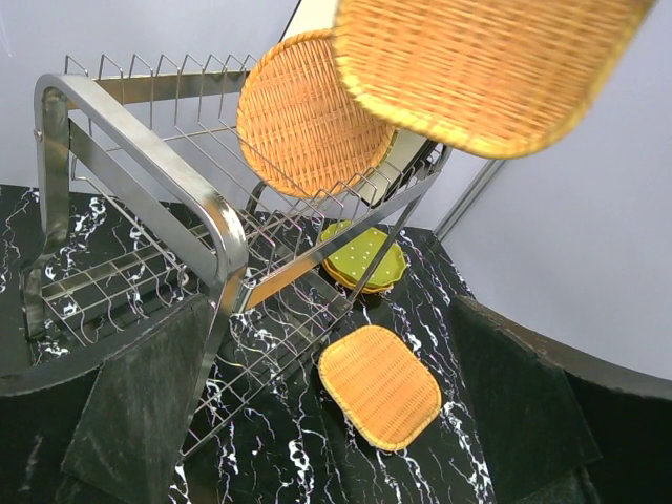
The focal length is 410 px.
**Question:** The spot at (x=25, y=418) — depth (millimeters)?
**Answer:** approx. 59 mm

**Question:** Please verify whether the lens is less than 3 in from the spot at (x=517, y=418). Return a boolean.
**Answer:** false

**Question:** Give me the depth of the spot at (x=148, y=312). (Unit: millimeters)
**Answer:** approx. 633 mm

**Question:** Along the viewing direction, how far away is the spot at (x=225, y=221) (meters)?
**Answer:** approx. 0.234 m

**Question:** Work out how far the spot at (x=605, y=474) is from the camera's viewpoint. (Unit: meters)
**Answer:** approx. 0.067 m

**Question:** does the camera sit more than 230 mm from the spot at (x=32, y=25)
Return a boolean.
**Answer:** true

